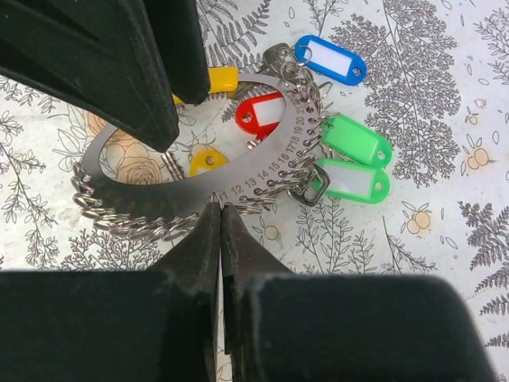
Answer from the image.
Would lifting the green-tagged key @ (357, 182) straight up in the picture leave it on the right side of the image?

yes

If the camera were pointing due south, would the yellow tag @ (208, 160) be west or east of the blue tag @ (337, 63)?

east

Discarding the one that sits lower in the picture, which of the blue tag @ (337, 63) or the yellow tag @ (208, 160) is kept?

the blue tag

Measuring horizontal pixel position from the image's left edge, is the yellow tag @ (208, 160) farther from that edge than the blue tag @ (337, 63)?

no

